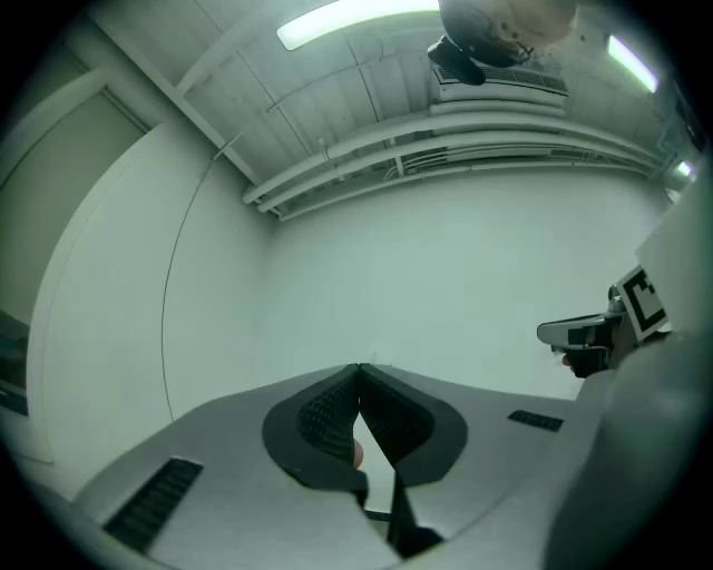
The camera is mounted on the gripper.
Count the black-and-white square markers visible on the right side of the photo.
There is one black-and-white square marker on the right.

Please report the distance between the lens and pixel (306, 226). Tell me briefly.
The z-distance from the camera to pixel (306, 226) is 1.73 m.

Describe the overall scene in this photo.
A wide-angle view looks past a gripper with dark, textured fingertips toward pale walls and a ceiling with exposed pipes and lights. Another device with a black-and-white square marker is at the right. The whole image has a greenish tint and dark, rounded corners.

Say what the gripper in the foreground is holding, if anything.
Nothing, as far as can be seen.

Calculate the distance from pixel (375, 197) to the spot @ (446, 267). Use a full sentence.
Measured in 3D, the distance from pixel (375, 197) to the spot @ (446, 267) is 0.99 m.

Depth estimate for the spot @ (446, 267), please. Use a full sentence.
The spot @ (446, 267) has a depth from the camera of 1.09 m.

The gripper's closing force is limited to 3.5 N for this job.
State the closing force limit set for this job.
The closing force limit is 3.5 N.

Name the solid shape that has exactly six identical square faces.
A cube.

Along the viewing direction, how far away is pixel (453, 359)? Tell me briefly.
Along the camera's viewing axis, pixel (453, 359) is 0.86 m out.

